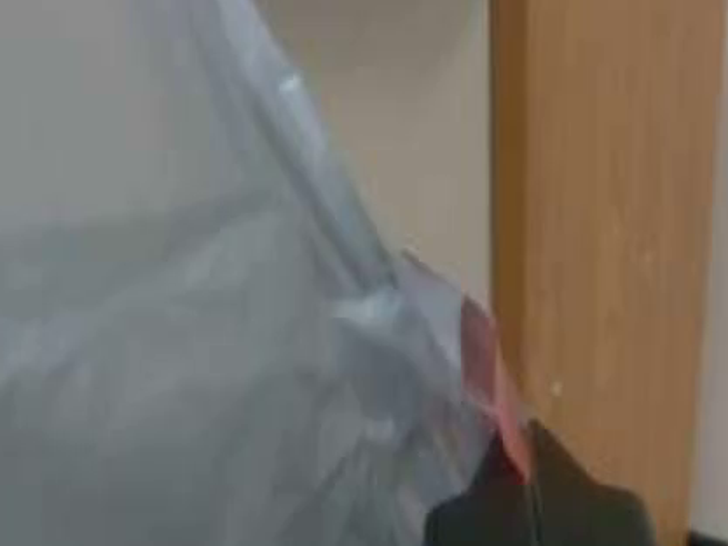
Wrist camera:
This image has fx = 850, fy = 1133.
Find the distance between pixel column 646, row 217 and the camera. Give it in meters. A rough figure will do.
0.42 meters.
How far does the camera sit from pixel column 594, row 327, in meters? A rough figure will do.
0.36 meters.
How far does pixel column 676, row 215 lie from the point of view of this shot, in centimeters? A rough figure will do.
47 centimeters.
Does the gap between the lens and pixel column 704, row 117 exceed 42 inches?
No.
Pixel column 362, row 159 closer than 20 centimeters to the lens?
No.
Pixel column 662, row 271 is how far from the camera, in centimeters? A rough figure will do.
46 centimeters.
